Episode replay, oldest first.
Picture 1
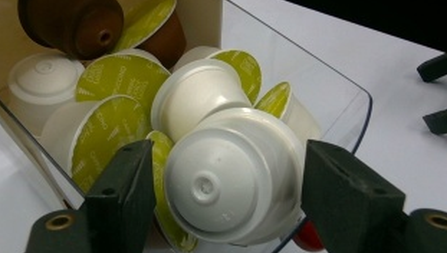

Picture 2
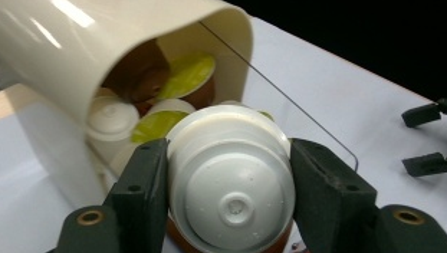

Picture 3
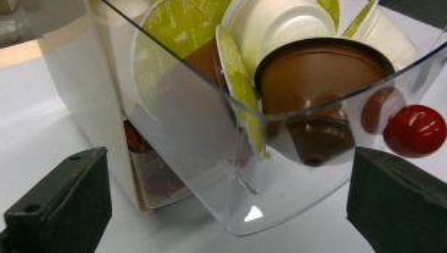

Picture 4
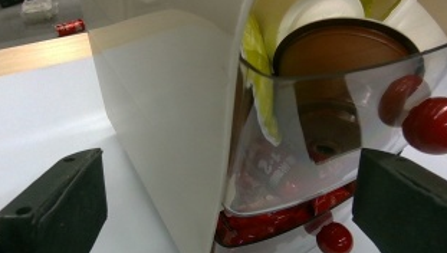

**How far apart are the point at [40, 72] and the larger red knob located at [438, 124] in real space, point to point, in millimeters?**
342 millimeters

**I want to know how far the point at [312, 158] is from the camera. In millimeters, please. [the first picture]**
93 millimeters

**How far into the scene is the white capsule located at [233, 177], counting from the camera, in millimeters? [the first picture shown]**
83 millimeters

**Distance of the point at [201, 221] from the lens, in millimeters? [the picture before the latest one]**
224 millimeters

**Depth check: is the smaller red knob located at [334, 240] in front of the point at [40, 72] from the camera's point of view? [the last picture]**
yes

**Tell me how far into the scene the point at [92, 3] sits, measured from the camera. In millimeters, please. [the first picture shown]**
149 millimeters

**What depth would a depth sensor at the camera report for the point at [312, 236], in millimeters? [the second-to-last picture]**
221 millimeters

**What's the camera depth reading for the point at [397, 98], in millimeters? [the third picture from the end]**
491 millimeters

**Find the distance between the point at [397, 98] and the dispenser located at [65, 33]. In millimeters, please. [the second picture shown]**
483 millimeters

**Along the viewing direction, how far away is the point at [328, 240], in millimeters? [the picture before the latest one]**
220 millimeters

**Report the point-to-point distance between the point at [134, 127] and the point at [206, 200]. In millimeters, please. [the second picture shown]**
118 millimeters

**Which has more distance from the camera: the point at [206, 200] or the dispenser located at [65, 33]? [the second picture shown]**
the dispenser located at [65, 33]

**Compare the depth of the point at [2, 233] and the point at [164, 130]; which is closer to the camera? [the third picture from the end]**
the point at [164, 130]

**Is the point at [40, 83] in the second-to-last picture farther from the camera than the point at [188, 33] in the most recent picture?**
yes

